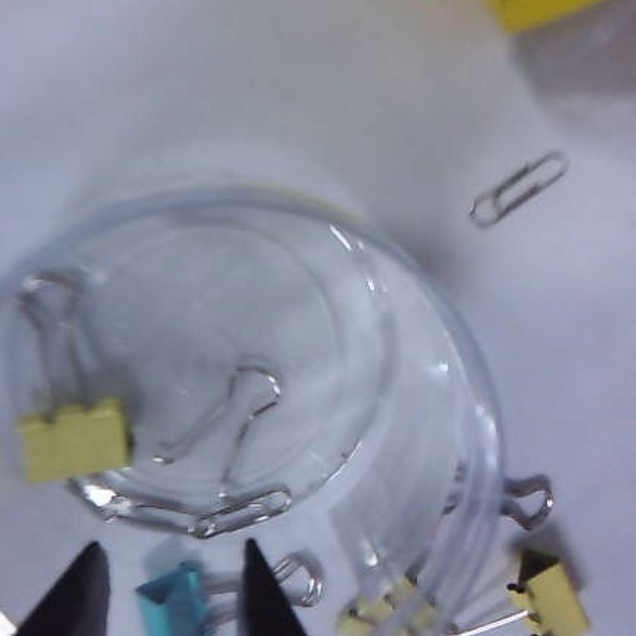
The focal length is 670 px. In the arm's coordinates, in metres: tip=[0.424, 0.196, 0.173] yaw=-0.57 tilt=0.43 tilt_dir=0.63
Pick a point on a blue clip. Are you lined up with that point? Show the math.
Blue clip: at (172, 604)
Spot straight below the gripper: (163, 384)
Offset right in the picture ≈ 0.002 m
Offset up in the picture ≈ -0.059 m
Picture right, in the arm's axes = (cos(yaw), sin(yaw)) = (cos(-0.57), sin(-0.57)) = (0.842, -0.540)
Picture up, in the arm's axes = (-sin(yaw), cos(yaw)) = (0.540, 0.842)
Move = offset right × picture right + offset up × picture up = 0.002 × (0.842, -0.540) + (-0.059) × (0.540, 0.842) = (-0.030, -0.051) m
New position = tip + move = (0.424, 0.196) + (-0.030, -0.051) = (0.394, 0.145) m
Length of the move = √((-0.030)² + (-0.051)²) = 0.059 m
Lined up (within 0.02 m)? 0.059 ≥ 0.02, so no
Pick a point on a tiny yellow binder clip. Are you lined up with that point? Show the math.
Tiny yellow binder clip: at (71, 438)
Spot straight below the gripper: (163, 384)
Offset right in the picture ≈ -0.022 m
Offset up in the picture ≈ -0.009 m
Picture right, in the arm's axes = (cos(yaw), sin(yaw)) = (cos(-0.57), sin(-0.57)) = (0.842, -0.540)
Picture up, in the arm's axes = (-sin(yaw), cos(yaw)) = (0.540, 0.842)
Move = offset right × picture right + offset up × picture up = -0.022 × (0.842, -0.540) + (-0.009) × (0.540, 0.842) = (-0.023, 0.004) m
New position = tip + move = (0.424, 0.196) + (-0.023, 0.004) = (0.401, 0.200) m
Length of the move = √((-0.023)² + 0.004²) = 0.023 m
Lined up (within 0.02 m)? 0.023 ≥ 0.02, so no
